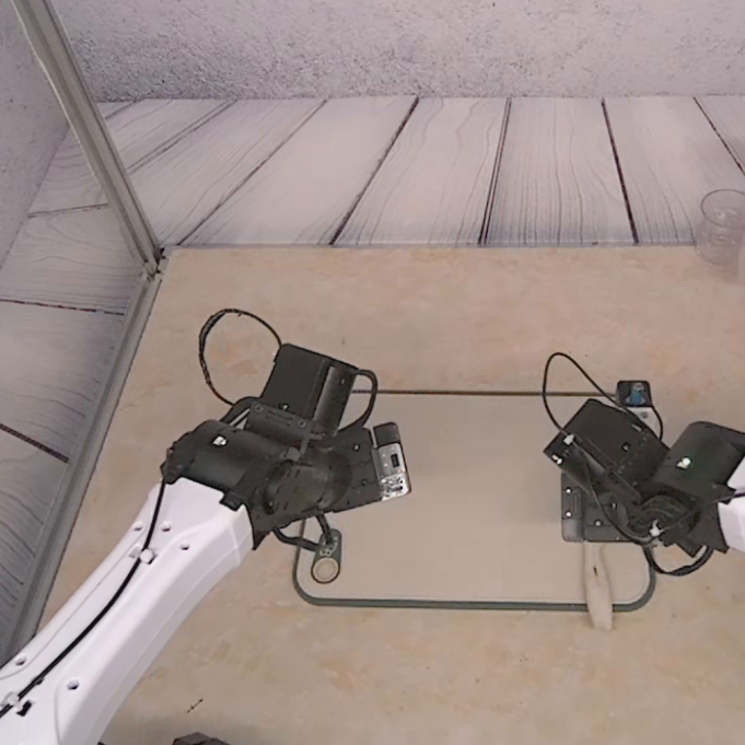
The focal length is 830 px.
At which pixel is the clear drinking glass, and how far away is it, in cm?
(721, 212), 121.9 cm
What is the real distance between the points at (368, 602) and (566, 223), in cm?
61.9
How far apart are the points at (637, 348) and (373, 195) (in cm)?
43.6
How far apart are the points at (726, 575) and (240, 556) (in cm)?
57.7
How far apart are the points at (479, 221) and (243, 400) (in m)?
0.668
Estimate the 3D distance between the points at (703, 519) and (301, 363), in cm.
31.3
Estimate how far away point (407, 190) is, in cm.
119.6
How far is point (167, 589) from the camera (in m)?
0.480
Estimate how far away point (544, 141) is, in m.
1.130
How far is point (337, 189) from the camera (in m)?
1.197
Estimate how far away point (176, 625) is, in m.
0.499
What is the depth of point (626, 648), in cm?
86.2
